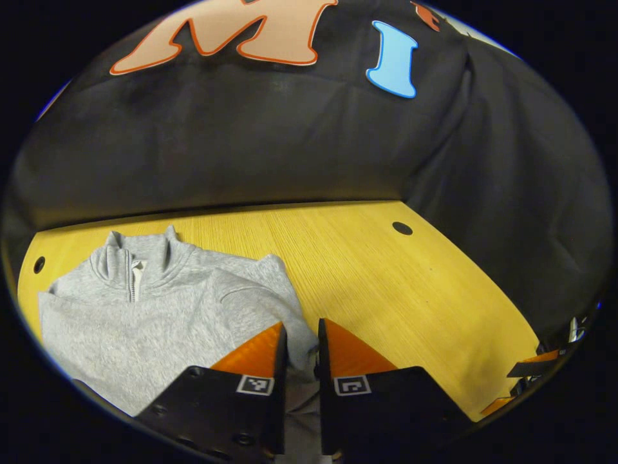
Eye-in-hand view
Work out how far point column 279, row 179 is from the camera's viewpoint.
Options: 32.1 cm | 19.6 cm
32.1 cm
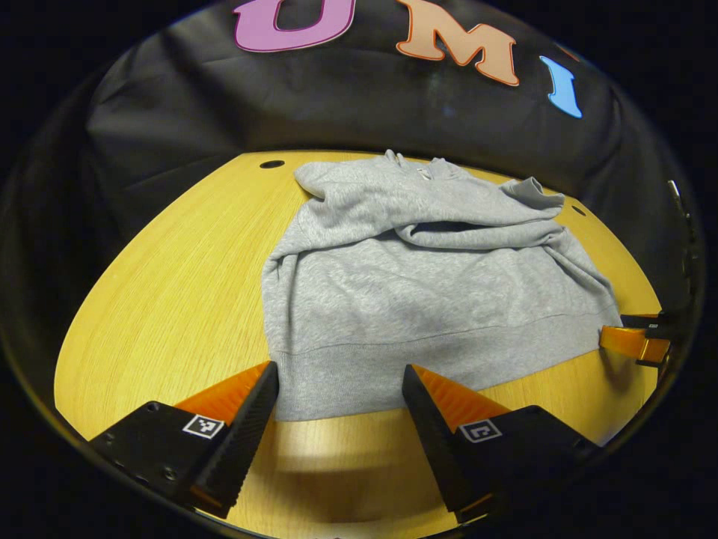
Work out how far the bench seen at column 165, row 299 is from the camera's viewpoint.
Options: 9.0 cm | 16.9 cm
16.9 cm
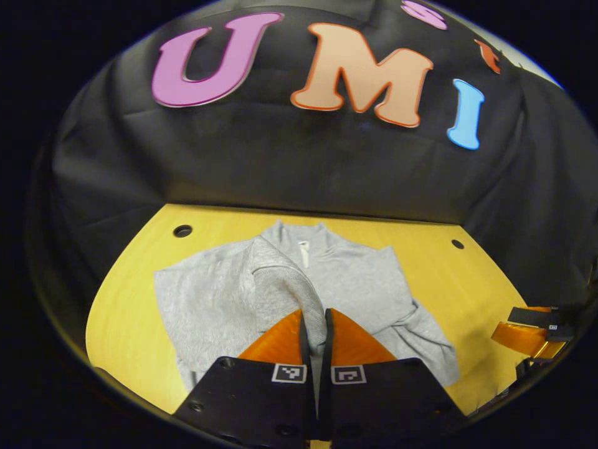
Work out how far point column 343, row 199 is from the camera's viewpoint.
Options: 26.6 cm | 46.5 cm
46.5 cm
